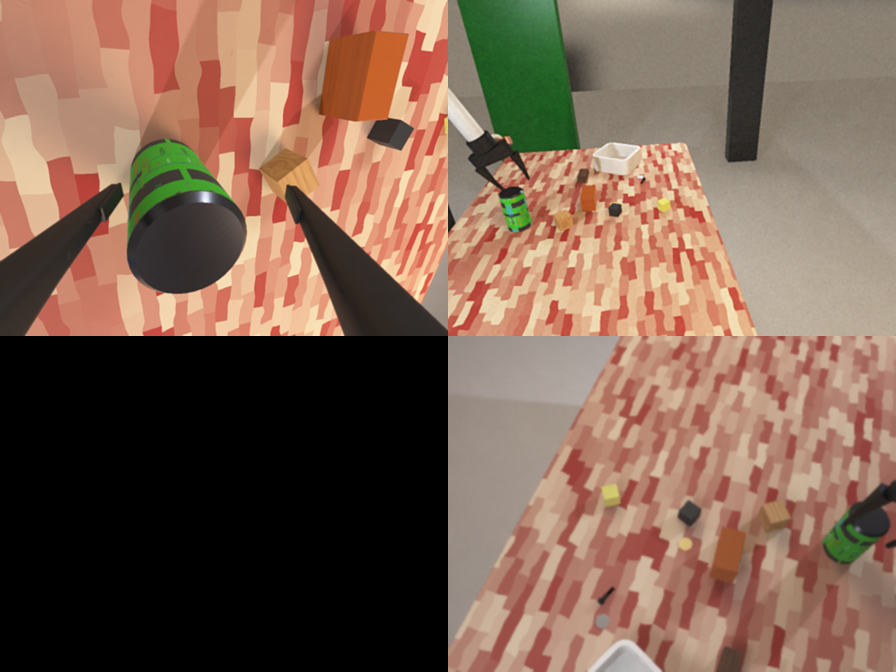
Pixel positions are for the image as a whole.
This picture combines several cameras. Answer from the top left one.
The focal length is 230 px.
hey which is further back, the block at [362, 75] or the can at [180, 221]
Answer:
The block
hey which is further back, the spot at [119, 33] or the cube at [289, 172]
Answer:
The cube at [289, 172]
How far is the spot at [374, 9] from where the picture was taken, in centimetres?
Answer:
24.8 cm
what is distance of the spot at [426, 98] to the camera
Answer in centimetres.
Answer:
32.3 cm
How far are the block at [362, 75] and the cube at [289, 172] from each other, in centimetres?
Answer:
11.0 cm
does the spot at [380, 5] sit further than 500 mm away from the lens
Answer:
No
